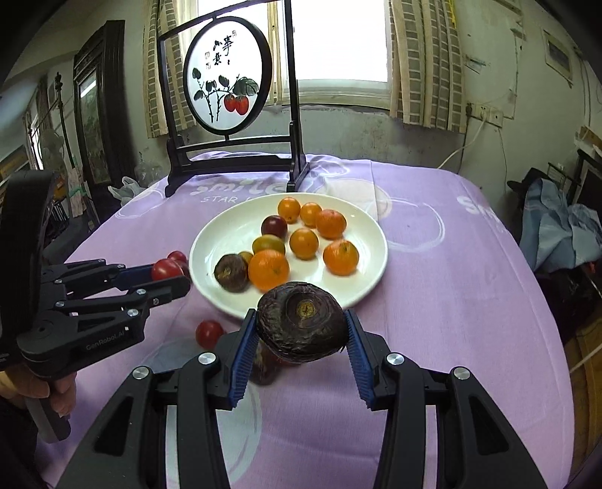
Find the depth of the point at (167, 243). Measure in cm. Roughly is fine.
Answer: 36
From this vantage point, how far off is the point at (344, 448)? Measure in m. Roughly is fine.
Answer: 0.14
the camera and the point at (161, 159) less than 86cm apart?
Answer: No.
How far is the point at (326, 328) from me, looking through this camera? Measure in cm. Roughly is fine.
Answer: 11
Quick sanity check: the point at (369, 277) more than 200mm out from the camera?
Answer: Yes.
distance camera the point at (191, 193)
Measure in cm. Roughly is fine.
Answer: 50
